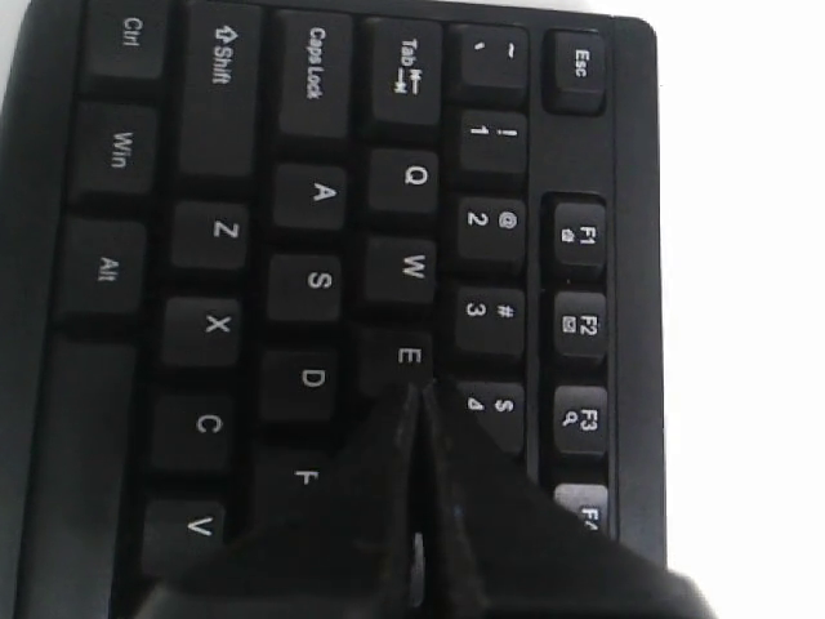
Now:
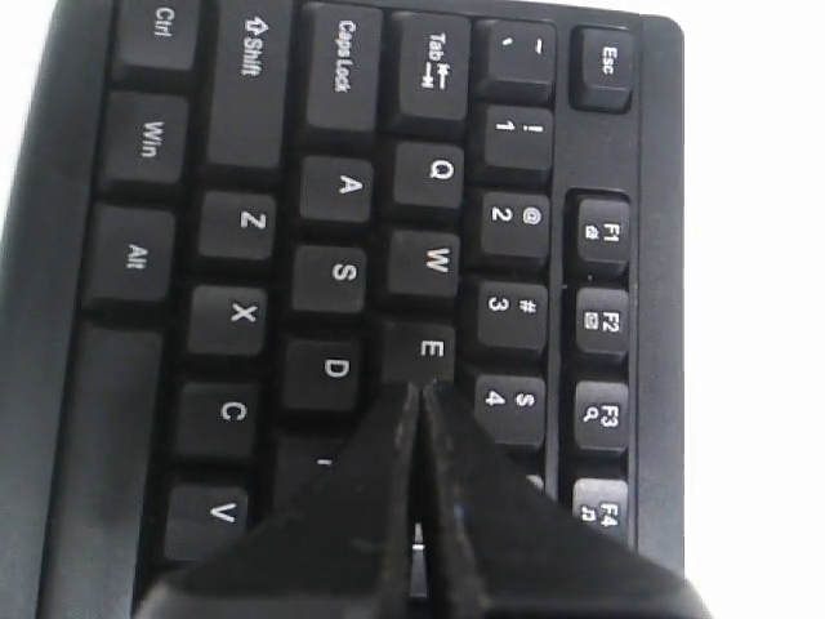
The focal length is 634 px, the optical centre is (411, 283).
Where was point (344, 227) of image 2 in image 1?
[319, 235]
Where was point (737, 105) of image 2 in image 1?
[713, 105]
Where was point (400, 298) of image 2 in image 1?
[376, 305]
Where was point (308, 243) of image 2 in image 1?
[282, 251]
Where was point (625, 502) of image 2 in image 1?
[606, 506]
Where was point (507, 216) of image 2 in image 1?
[483, 220]
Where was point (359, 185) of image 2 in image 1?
[333, 192]
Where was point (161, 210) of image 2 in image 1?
[132, 222]
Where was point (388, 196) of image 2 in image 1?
[363, 203]
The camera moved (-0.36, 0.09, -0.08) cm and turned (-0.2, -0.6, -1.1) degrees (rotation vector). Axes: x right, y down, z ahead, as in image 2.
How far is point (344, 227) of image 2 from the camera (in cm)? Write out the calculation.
In image 1: (319, 235)
Lens distortion: small
Without the rotation = (319, 235) rotated by (0.2, 0.6, 1.1) degrees = (327, 231)
Parallax in x = 327 − 344 = -17 px
Pixels from centre = 327 − 411 = -84 px
Depth = (focal length × move right − pixels from centre × move ahead) / parallax = (634 × (-0.36) − (-84) × (-0.08)) / (-17) = (-228.24 − 6.72) / (-17) = -234.96 / (-17) = 13.8 cm
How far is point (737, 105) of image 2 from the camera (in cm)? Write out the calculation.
In image 1: (713, 105)
Lens distortion: small
Without the rotation = (713, 105) rotated by (0.2, 0.6, 1.1) degrees = (725, 108)
Parallax in x = 725 − 737 = -12 px
Pixels from centre = 725 − 411 = 314 px
Depth = (focal length × move right − pixels from centre × move ahead) / parallax = (634 × (-0.36) − 314 × (-0.08)) / (-12) = (-228.24 − (-25.12)) / (-12) = -203.12 / (-12) = 16.9 cm
